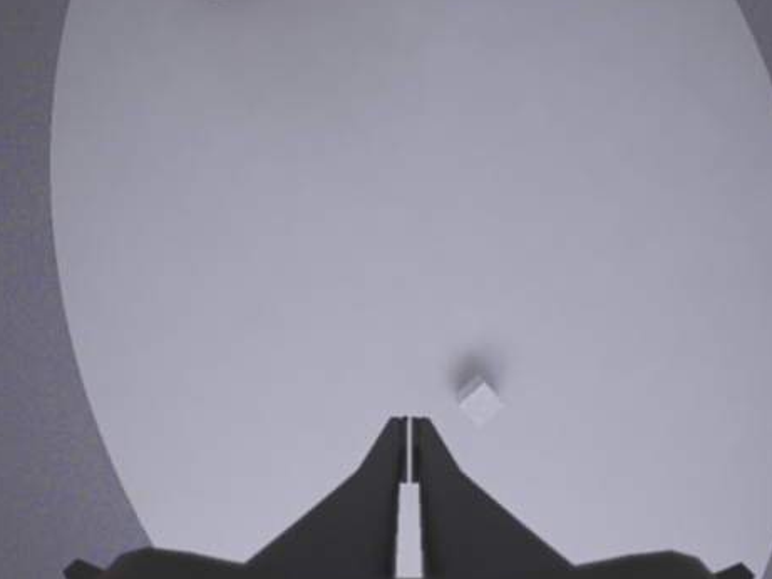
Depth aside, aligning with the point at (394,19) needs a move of 17 millimetres left and 322 millimetres up.
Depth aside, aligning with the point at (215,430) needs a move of 206 millimetres left and 99 millimetres down.
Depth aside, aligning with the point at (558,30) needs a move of 155 millimetres right and 326 millimetres up.
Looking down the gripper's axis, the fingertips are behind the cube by 185 millimetres.
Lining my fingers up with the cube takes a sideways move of 60 millimetres right.
